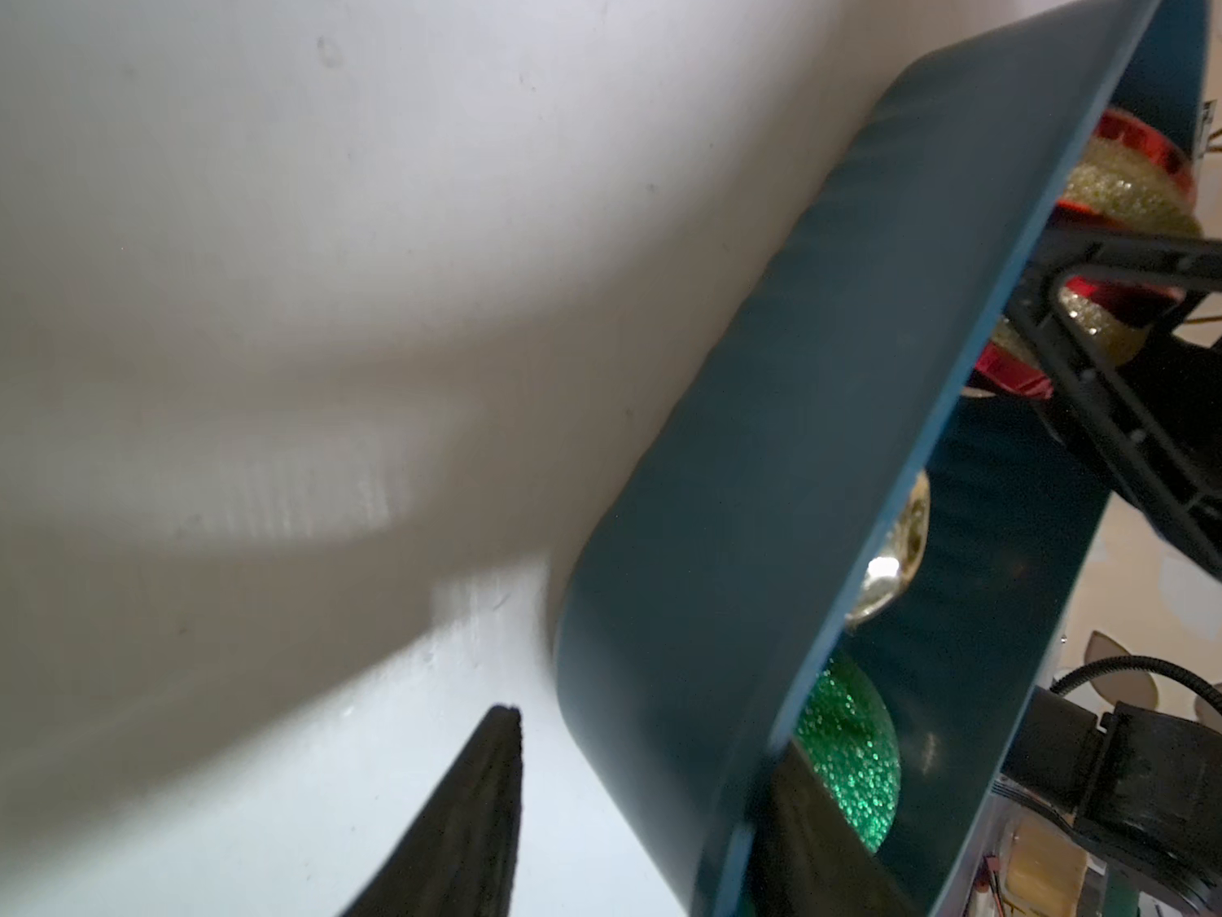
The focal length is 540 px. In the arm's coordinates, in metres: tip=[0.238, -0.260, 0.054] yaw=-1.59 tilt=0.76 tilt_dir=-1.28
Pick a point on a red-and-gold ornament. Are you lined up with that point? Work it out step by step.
Red-and-gold ornament: at (1123, 186)
Going straight down, the gripper lands at: (635, 735)
Offset right in the picture ≈ 0.131 m
Offset up in the picture ≈ 0.092 m
Picture right, in the arm's axes = (cos(yaw), sin(yaw)) = (cos(-1.59), sin(-1.59)) = (-0.019, -1.000)
Picture up, in the arm's axes = (-sin(yaw), cos(yaw)) = (1.000, -0.019)
Move = offset right × picture right + offset up × picture up = 0.131 × (-0.019, -1.000) + 0.092 × (1.000, -0.019) = (0.090, -0.133) m
Target = tip + move = (0.238, -0.260) + (0.090, -0.133) = (0.328, -0.393) m
Length of the move = √(0.090² + (-0.133)²) = 0.161 m
Lined up (within 0.02 m)? 0.161 ≥ 0.02, so no
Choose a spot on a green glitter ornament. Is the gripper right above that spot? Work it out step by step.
Green glitter ornament: at (852, 751)
Going straight down, the gripper lands at: (635, 735)
Offset right in the picture ≈ 0.063 m
Offset up in the picture ≈ -0.036 m
Picture right, in the arm's axes = (cos(yaw), sin(yaw)) = (cos(-1.59), sin(-1.59)) = (-0.019, -1.000)
Picture up, in the arm's axes = (-sin(yaw), cos(yaw)) = (1.000, -0.019)
Move = offset right × picture right + offset up × picture up = 0.063 × (-0.019, -1.000) + (-0.036) × (1.000, -0.019) = (-0.037, -0.062) m
Target = tip + move = (0.238, -0.260) + (-0.037, -0.062) = (0.201, -0.322) m
Length of the move = √((-0.037)² + (-0.062)²) = 0.072 m
Lined up (within 0.02 m)? 0.072 ≥ 0.02, so no
